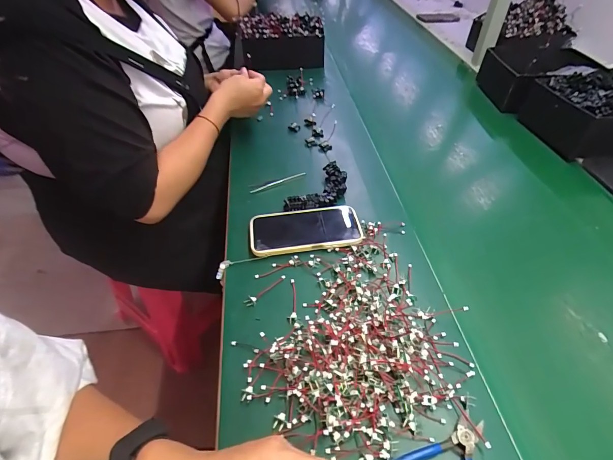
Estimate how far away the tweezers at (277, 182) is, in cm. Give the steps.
Opposite edges: (249, 192), (305, 172)
Actual size parallel to the image plane ~ 10.6 cm
Size in pixels = sqrt((305 - 249)**2 + (192 - 172)**2) = 59 px
Focal length ~ 350 px
Depth = focal length * actual size / size in pixels = 350 * 10.6 / 59 = 62.9 cm
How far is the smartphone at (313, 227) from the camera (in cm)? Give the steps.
Opposite edges: (248, 237), (360, 224)
Actual size parallel to the image plane ~ 17.4 cm
Size in pixels = sqrt((360 - 248)**2 + (237 - 224)**2) = 113 px
Depth = focal length * actual size / size in pixels = 350 * 17.4 / 113 = 53.9 cm
